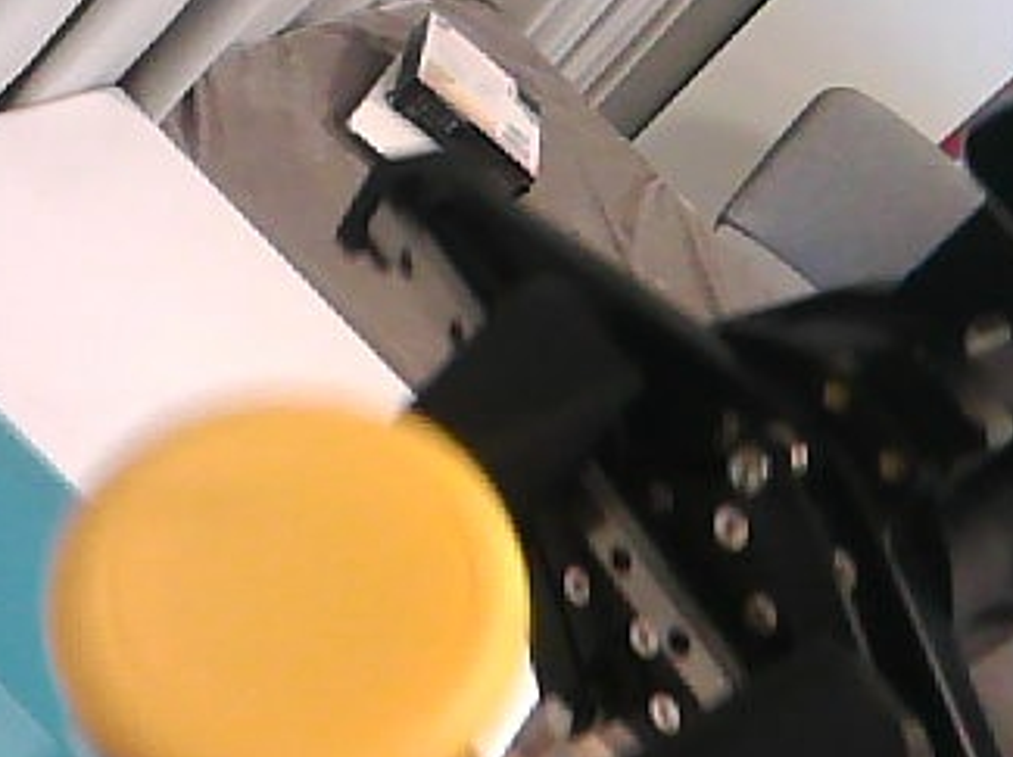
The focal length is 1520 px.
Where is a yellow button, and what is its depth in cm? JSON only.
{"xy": [288, 596], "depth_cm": 16.7}
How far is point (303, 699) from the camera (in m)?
0.163
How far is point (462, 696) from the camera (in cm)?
16.5
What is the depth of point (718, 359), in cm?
22.5
